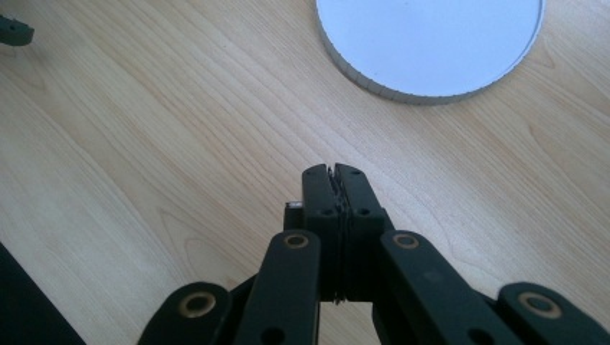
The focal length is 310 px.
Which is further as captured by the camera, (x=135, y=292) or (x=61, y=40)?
(x=61, y=40)

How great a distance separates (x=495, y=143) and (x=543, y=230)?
69 mm

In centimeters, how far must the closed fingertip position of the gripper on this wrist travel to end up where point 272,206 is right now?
12.1

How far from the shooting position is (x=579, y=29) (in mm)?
239

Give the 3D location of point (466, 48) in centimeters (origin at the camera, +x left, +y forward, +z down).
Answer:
(-11.9, 22.8, -9.1)

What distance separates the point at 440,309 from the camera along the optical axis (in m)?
0.050

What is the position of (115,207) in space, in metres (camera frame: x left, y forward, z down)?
(0.141, 0.232, 0.027)

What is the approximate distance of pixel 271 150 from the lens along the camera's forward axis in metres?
0.233

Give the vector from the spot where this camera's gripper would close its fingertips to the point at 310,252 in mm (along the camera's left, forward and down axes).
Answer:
(8, -44, 11)

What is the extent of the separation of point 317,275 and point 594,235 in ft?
0.832

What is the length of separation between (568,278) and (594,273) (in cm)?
1.7

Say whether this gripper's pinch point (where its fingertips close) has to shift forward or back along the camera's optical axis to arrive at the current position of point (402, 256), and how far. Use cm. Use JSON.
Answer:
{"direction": "back", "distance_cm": 4.6}

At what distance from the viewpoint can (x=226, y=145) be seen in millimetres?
235

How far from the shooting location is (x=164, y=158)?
236 mm

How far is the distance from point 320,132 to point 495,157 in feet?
0.423

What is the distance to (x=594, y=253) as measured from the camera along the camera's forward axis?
8.44 inches

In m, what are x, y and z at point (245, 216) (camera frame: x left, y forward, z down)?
(0.043, 0.227, 0.032)

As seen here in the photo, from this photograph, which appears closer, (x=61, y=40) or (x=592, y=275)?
(x=592, y=275)

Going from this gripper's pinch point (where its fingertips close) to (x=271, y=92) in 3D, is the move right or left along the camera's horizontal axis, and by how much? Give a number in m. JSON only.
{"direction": "left", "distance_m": 0.034}

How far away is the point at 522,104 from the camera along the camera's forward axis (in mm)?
231

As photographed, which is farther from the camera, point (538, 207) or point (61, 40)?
point (61, 40)

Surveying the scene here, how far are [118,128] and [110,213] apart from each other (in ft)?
0.214

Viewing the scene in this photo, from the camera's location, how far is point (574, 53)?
9.28 inches

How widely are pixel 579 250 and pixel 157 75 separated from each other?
13.16 inches

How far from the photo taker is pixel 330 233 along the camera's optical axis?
3.21 inches
